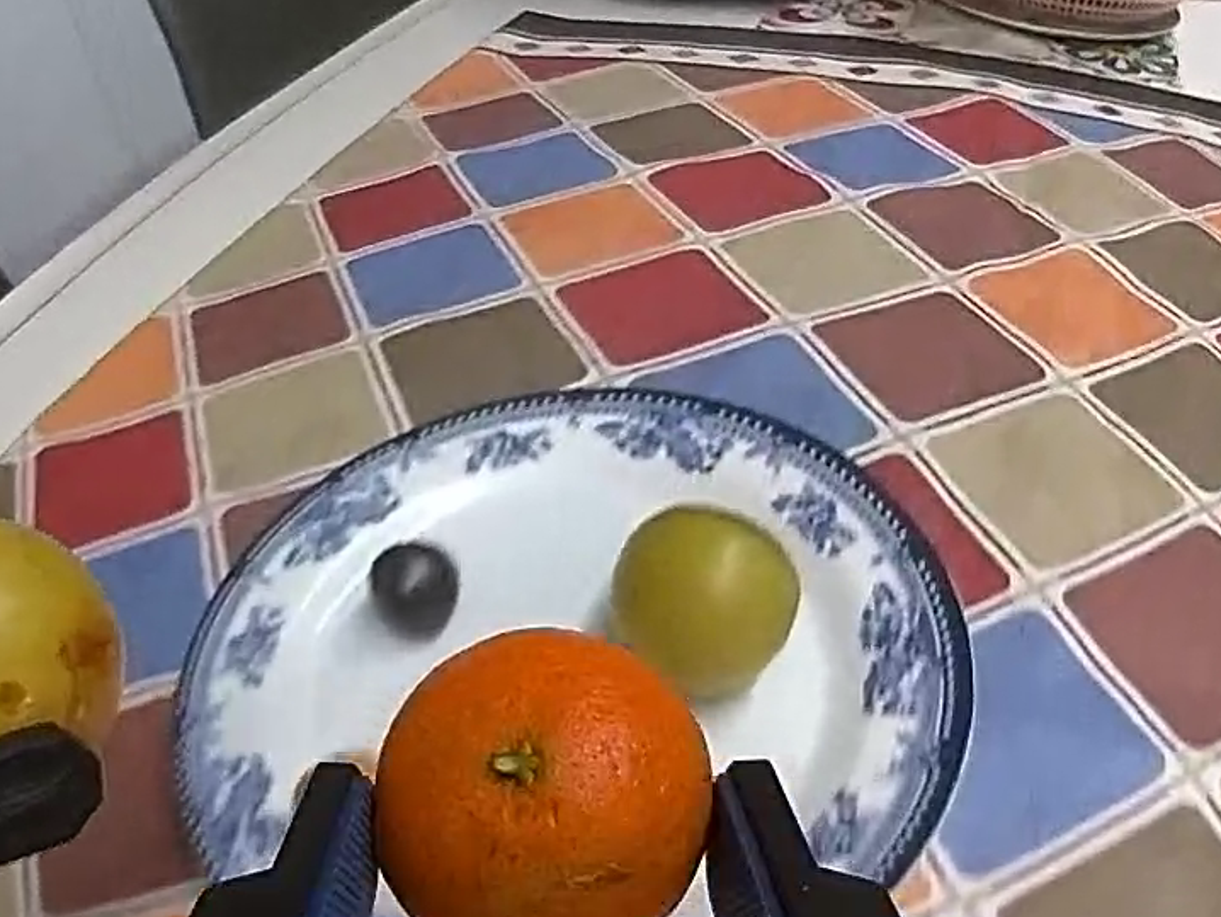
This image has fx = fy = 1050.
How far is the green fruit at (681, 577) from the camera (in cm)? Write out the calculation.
True size ≈ 4.6 cm
Endpoints: (629, 535), (775, 654)
Apparent size = √((775 − 629)² + (654 − 535)²) = 188 px
Distance = focal length × true size / apparent size = 1050 × 4.6 / 188 = 25.7 cm
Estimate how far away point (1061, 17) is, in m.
0.572
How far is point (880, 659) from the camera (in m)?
0.264
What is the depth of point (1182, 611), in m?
0.269
